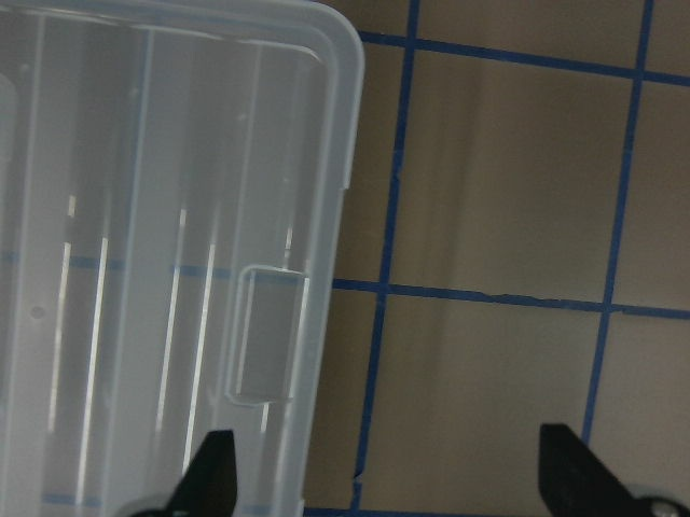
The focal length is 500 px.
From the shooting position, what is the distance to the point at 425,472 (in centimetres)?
52.9

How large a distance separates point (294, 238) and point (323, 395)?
16.3cm

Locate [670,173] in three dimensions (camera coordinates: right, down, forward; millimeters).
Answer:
(333, -88, 516)

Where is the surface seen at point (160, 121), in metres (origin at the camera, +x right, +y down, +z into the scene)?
(-0.175, -0.128, 0.468)

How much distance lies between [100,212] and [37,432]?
226mm

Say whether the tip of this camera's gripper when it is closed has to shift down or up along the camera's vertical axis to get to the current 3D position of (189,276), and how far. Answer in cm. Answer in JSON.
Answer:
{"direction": "up", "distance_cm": 4.0}

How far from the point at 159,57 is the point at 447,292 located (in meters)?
0.356

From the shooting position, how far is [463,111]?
0.491 m

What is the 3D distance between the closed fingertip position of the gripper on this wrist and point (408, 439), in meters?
0.389

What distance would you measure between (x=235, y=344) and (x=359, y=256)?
0.150 m

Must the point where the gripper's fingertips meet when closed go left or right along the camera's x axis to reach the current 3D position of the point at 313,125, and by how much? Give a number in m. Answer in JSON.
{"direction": "left", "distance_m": 0.044}

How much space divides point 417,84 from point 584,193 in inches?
8.00

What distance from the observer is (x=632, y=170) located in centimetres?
51.2

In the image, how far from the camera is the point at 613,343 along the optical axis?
0.531 metres

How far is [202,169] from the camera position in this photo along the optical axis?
476 mm

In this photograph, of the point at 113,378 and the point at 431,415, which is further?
the point at 431,415

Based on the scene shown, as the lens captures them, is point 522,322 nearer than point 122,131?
No

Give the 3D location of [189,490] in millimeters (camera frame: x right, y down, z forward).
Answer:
(-36, 53, 113)

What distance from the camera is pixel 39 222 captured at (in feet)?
1.536

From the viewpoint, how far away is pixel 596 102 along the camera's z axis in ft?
1.643

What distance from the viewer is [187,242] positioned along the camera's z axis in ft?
1.581

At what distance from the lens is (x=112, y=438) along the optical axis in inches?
19.54

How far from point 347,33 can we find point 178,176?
251 millimetres

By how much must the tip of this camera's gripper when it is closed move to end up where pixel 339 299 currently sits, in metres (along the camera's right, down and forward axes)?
(-0.020, -0.016, 0.341)
